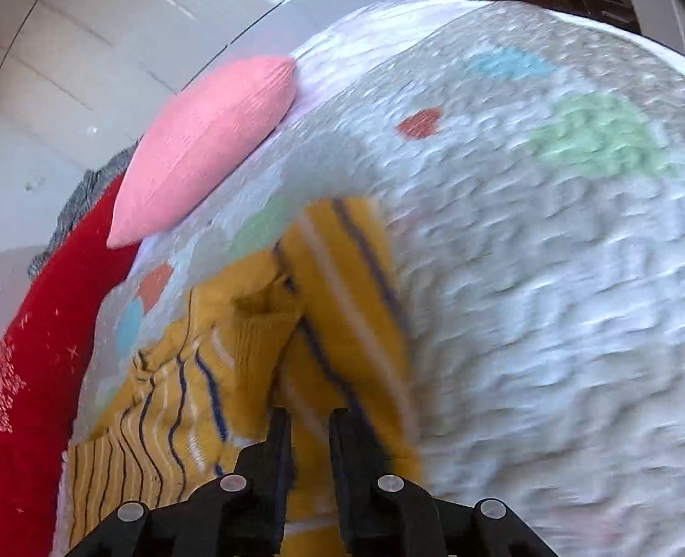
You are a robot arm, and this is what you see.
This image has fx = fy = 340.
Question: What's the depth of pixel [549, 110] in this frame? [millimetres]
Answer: Around 163 millimetres.

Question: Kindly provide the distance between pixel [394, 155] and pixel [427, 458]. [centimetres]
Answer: I'd say 20.0 centimetres.

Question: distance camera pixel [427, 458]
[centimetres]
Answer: Somewhere near 10.9 centimetres.

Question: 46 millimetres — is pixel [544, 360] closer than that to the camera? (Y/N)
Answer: N

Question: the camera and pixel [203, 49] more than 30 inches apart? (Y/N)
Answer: Y

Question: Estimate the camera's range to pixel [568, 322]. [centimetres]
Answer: Close to 10.4 centimetres.

